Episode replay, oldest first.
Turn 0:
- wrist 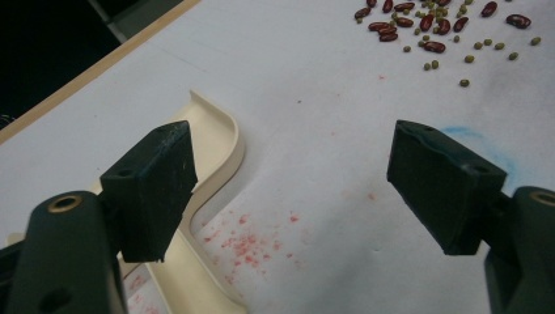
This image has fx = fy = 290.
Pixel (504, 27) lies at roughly 203mm from the camera.
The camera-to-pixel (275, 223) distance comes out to 168mm.
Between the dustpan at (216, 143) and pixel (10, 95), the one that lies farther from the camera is pixel (10, 95).
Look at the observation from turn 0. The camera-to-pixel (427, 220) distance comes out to 92mm.
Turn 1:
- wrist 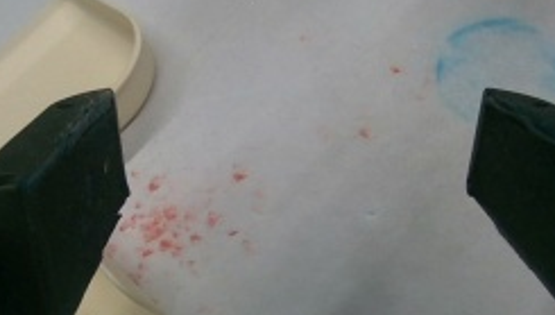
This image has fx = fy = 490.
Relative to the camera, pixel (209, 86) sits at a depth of 198mm.
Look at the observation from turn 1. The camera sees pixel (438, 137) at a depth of 163mm.
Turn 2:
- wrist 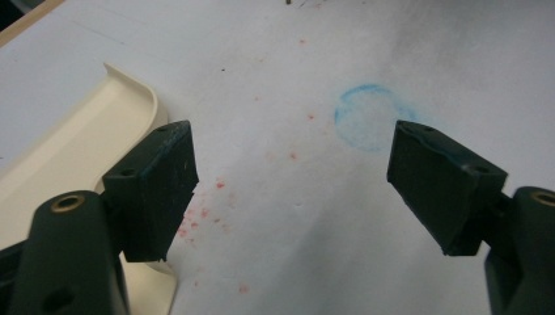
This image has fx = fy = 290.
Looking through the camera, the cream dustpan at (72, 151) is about 204mm away.
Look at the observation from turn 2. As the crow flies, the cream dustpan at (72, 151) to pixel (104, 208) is 169mm.
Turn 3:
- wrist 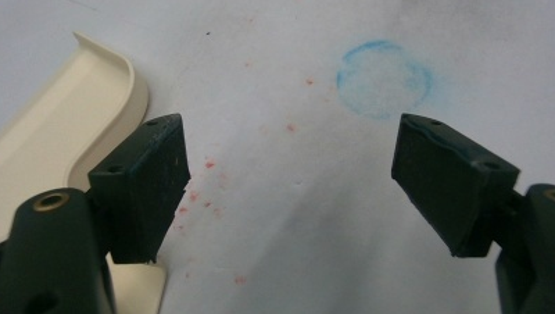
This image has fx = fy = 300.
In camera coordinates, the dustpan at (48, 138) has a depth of 190mm.
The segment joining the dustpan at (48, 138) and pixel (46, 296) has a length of 181mm.
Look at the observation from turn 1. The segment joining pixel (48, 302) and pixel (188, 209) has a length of 94mm.
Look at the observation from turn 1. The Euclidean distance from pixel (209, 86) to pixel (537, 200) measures 137mm.
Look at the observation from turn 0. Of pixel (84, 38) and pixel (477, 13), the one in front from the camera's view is pixel (477, 13).
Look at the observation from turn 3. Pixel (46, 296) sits 49mm from the camera.
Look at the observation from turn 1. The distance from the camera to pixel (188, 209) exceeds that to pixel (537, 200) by 82mm.
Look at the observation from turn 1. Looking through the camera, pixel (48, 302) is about 77mm away.
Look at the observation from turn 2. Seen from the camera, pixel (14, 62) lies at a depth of 289mm.
